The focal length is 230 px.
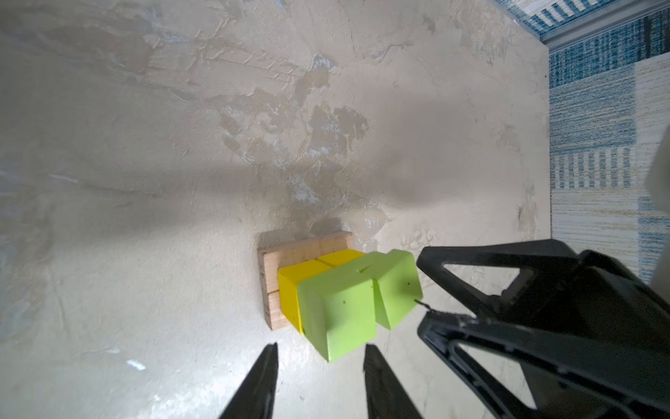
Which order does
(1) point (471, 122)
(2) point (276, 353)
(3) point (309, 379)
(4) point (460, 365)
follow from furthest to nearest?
1. (1) point (471, 122)
2. (3) point (309, 379)
3. (4) point (460, 365)
4. (2) point (276, 353)

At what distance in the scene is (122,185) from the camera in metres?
0.128

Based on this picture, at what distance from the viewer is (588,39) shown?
440 mm

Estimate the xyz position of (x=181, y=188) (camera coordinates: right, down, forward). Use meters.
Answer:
(-0.085, -0.008, 0.142)

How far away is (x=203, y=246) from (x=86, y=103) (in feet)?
0.301

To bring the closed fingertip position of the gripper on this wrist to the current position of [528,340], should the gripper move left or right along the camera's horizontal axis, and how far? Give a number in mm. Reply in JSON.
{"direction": "right", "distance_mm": 83}

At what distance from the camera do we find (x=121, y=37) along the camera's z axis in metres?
0.128

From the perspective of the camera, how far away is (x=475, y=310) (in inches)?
6.11

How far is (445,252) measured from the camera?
14.6 centimetres

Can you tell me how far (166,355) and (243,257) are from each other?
66mm

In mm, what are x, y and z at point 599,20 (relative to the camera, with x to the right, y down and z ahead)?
(498, -303, 419)

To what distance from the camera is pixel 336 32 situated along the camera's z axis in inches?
7.85

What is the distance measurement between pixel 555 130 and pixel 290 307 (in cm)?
64.6

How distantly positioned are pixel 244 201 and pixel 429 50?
258 mm

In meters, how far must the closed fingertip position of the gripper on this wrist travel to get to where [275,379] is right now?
0.021

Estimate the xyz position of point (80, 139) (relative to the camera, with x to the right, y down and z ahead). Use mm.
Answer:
(-123, -30, 120)

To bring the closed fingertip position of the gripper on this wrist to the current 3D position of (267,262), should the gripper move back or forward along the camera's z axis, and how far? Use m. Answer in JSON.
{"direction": "forward", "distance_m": 0.061}

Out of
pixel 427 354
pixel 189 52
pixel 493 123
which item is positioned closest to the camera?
pixel 189 52

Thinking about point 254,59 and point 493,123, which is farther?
point 493,123

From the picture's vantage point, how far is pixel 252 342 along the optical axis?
164 mm

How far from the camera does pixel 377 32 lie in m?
0.223

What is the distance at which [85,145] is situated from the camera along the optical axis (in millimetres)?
121

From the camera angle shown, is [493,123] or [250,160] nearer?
[250,160]

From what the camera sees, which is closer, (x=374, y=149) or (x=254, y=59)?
(x=254, y=59)

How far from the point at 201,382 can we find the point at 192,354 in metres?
0.019

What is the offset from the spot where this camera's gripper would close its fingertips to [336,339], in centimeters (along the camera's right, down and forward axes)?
(0.8, 0.9, 1.5)

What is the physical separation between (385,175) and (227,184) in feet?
0.476
